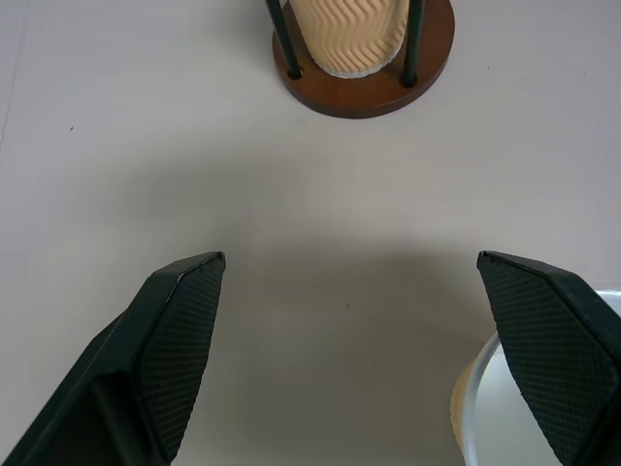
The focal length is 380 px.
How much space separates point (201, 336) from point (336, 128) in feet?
0.560

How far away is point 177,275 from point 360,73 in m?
0.184

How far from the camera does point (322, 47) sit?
7.95 inches

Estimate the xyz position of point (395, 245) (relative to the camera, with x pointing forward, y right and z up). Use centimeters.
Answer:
(20.3, 4.4, -0.5)

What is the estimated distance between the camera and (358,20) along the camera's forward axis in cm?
17.7

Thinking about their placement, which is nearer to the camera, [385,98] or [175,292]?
[175,292]

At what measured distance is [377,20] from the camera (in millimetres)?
179

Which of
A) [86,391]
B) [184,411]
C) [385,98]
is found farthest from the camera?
[385,98]

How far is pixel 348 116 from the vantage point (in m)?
0.225

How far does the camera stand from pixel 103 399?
5.6 cm

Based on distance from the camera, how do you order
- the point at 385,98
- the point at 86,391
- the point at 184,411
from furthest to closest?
the point at 385,98
the point at 184,411
the point at 86,391

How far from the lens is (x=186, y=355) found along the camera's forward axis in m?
0.075

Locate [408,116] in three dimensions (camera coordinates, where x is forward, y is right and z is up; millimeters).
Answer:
(222, 56, 70)

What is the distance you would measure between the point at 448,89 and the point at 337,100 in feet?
0.215

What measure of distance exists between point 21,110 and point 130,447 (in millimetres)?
300

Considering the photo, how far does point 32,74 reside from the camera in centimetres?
27.5

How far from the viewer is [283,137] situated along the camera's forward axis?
0.230 metres

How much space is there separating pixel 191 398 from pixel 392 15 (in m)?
0.184

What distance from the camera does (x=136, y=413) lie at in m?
0.060

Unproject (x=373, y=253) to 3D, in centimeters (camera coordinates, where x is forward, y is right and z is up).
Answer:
(20.3, 3.3, -1.0)

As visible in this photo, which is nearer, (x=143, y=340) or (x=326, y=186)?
(x=143, y=340)

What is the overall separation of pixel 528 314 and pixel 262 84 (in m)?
0.208

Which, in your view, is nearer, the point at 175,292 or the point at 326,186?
the point at 175,292
